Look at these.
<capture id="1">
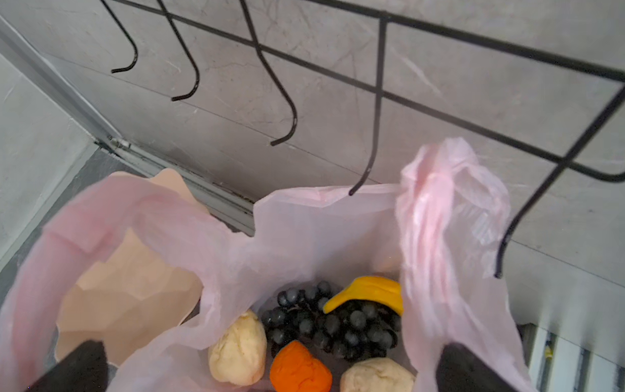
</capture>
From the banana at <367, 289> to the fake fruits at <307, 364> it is 9.8 centimetres.
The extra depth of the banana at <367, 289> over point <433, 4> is 25.2 centimetres.
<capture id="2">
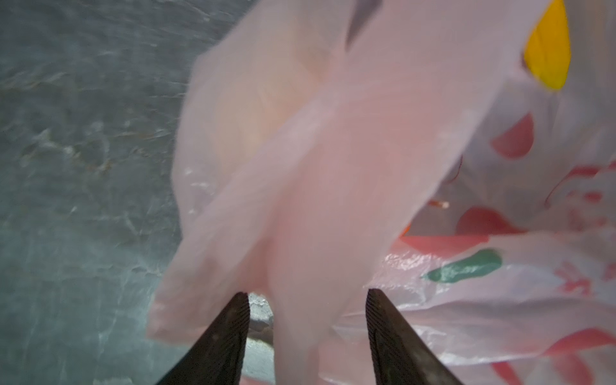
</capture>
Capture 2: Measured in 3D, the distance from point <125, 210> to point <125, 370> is 8.7 centimetres.
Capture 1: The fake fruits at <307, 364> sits 38.4 centimetres from the camera.
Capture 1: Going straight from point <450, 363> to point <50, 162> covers 69.8 centimetres.
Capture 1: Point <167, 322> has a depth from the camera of 43.5 centimetres.
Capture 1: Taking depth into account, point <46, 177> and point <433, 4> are 68.3 centimetres apart.
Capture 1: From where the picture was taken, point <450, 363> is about 10.1 centimetres away.
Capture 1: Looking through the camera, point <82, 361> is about 7.6 centimetres away.
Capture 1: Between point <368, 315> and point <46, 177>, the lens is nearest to point <368, 315>.
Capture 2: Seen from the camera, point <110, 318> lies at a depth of 12.6 centimetres.
